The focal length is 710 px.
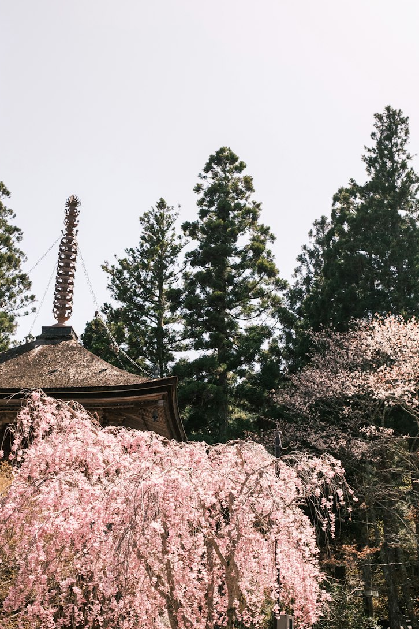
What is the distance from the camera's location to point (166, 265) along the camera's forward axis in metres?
36.0

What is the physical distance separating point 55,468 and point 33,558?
150 centimetres

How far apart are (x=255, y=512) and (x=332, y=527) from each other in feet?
4.58

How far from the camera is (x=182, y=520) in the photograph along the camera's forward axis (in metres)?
9.01

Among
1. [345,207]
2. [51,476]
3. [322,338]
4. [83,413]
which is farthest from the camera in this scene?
[345,207]

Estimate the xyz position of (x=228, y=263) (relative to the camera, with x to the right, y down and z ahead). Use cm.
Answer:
(90, -239, 3364)

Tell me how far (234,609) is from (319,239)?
3005 centimetres

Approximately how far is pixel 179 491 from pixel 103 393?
6.54 metres

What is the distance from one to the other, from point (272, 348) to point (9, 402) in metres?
17.9

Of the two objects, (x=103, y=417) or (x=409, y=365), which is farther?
(x=409, y=365)

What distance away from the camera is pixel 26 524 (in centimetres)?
946

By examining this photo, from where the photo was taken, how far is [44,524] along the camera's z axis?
889cm

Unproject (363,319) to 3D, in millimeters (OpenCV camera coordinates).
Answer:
(5965, 187, 27798)

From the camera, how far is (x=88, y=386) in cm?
1517

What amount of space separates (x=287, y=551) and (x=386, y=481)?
1621 cm

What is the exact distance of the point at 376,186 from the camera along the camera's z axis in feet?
100

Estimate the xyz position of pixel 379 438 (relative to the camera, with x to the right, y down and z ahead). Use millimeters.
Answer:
(5709, 4159, 24041)

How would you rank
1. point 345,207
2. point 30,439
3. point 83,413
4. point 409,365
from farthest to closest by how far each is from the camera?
point 345,207 → point 409,365 → point 30,439 → point 83,413

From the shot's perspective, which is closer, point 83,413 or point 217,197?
point 83,413

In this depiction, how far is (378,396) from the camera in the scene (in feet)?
73.1

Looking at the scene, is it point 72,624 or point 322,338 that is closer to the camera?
point 72,624

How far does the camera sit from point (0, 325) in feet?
102

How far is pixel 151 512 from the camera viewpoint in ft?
28.0
